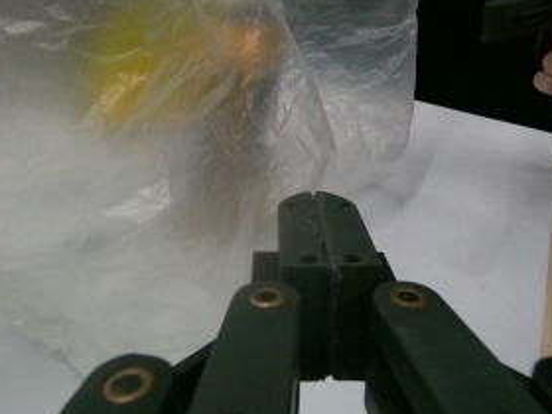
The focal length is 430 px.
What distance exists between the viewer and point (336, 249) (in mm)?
88

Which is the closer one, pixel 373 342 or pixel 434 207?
pixel 373 342

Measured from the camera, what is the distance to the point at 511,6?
0.272 meters

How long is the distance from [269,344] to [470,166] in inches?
15.90

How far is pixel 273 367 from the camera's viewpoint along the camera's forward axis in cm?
5.7

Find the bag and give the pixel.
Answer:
(50,142)

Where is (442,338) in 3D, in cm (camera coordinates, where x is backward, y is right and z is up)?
(-6.3, 2.4, -1.9)

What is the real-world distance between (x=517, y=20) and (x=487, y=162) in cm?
17.8

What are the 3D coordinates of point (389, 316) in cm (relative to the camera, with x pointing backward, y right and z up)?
(-6.8, 1.8, -1.7)

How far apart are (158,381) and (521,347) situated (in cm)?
24.5

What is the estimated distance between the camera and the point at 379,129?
0.366 metres

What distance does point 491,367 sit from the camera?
5.7 centimetres

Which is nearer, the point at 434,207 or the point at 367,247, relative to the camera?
the point at 367,247

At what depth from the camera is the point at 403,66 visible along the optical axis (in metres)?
0.354

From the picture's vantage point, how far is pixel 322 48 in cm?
32.6

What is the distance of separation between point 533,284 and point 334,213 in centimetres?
23.8

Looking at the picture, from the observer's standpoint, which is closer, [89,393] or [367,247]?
[89,393]

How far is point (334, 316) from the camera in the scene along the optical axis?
0.081m
